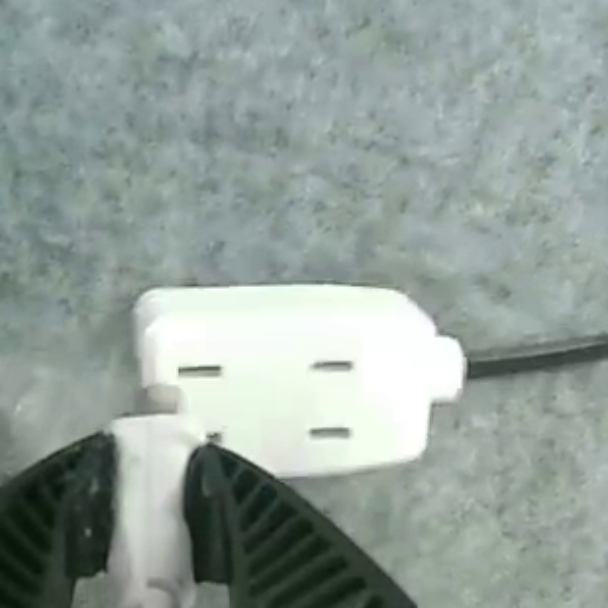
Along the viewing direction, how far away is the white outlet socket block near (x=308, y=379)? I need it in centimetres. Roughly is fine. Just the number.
15

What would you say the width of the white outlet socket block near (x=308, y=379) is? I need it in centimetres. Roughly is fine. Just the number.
3

